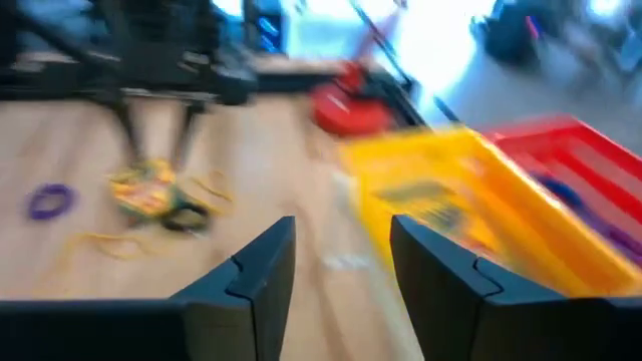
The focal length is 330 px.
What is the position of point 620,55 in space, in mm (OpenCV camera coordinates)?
(2253, -924, 2422)

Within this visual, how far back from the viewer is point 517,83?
2619 millimetres

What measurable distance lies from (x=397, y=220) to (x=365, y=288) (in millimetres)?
284

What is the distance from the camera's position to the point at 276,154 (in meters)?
0.510

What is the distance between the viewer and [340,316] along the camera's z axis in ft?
1.107

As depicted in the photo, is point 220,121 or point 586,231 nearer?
point 586,231

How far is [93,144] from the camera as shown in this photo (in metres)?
0.484

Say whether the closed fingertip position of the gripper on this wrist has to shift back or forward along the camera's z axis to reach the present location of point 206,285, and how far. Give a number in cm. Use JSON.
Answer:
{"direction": "back", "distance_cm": 4.7}

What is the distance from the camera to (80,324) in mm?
34

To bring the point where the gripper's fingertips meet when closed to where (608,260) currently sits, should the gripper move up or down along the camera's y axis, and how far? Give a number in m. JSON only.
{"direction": "down", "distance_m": 0.027}

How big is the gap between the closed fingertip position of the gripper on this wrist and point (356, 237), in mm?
311

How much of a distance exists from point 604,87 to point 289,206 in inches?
126.72

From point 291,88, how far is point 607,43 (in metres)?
3.010

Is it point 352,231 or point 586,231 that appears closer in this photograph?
point 586,231

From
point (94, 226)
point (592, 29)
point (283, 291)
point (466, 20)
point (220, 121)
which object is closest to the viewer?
point (283, 291)

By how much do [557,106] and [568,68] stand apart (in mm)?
605

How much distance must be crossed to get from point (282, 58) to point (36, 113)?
0.462 m

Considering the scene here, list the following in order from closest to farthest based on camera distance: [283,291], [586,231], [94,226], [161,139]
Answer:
1. [283,291]
2. [586,231]
3. [94,226]
4. [161,139]

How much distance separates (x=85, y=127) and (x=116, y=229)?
22.8 centimetres

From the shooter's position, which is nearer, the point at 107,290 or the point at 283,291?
the point at 283,291

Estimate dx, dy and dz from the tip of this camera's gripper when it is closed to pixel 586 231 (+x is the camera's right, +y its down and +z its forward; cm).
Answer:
(15.0, 1.3, 8.5)

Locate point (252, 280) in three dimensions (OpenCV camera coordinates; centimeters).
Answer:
(-1.3, 2.0, 6.4)

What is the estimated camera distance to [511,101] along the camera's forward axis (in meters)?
2.390

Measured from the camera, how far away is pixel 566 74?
8.939 feet

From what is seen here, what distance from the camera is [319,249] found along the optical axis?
0.394 metres

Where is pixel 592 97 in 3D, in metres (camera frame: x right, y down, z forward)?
(2.164, -0.645, 2.560)

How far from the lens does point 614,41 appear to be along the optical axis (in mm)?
2424
